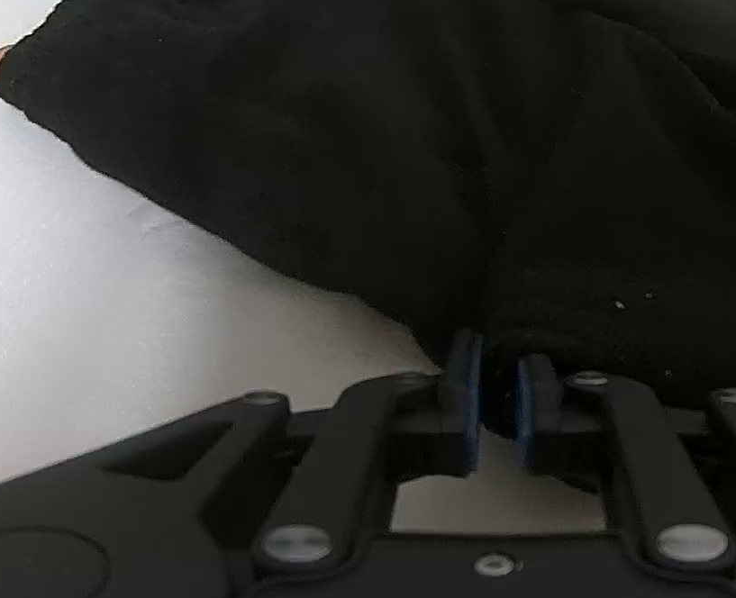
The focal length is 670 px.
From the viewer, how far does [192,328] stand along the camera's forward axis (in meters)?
0.196

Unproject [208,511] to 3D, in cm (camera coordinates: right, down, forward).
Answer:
(-1.8, 2.4, 7.1)

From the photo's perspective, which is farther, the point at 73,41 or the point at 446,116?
the point at 73,41

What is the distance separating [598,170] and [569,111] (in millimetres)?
23

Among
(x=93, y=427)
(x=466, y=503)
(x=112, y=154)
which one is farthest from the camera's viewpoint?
(x=112, y=154)

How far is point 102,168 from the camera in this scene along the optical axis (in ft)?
0.739

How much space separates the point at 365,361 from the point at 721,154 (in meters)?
0.108

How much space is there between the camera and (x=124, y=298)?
205 millimetres

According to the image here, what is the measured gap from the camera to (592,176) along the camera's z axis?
158mm

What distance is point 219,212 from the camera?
7.69 inches

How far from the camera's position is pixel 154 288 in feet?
0.673

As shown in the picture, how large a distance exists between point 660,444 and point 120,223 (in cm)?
19.1

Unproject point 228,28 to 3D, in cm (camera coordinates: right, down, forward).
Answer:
(-5.0, -8.9, 21.2)

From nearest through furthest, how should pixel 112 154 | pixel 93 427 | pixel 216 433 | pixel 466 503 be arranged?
pixel 216 433, pixel 466 503, pixel 93 427, pixel 112 154

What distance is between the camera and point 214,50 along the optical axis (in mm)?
206

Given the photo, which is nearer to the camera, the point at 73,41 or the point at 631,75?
the point at 631,75

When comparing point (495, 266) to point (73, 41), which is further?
point (73, 41)

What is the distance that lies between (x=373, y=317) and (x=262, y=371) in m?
0.035

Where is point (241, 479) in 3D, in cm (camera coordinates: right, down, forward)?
(-1.6, 2.2, 8.0)

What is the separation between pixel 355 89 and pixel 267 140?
1.16 inches

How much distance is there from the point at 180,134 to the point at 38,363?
0.087 m

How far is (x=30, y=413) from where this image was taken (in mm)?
189

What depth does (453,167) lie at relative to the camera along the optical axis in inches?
6.83
